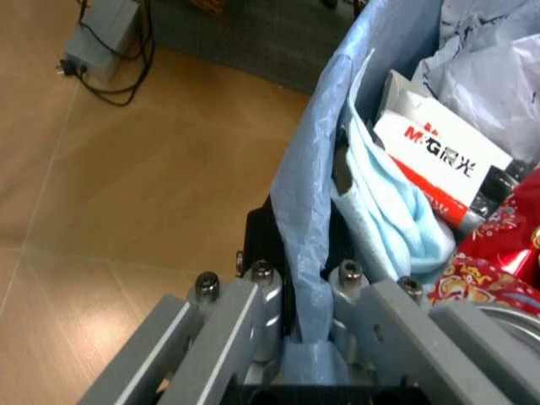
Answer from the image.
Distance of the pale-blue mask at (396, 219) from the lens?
Roughly 0.11 meters
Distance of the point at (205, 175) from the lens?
Roughly 0.89 meters
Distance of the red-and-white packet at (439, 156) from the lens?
Roughly 0.13 meters
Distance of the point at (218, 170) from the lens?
Roughly 0.91 meters
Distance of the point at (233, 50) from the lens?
Roughly 1.00 meters
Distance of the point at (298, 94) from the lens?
Roughly 1.09 meters
